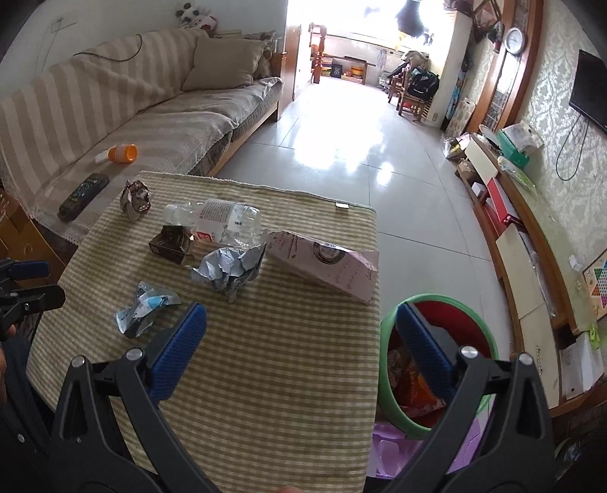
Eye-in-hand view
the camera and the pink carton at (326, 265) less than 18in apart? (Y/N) Y
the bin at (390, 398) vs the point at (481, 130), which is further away point at (481, 130)
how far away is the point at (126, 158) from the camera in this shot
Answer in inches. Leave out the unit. 21.6
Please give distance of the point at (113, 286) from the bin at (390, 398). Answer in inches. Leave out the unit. 16.7
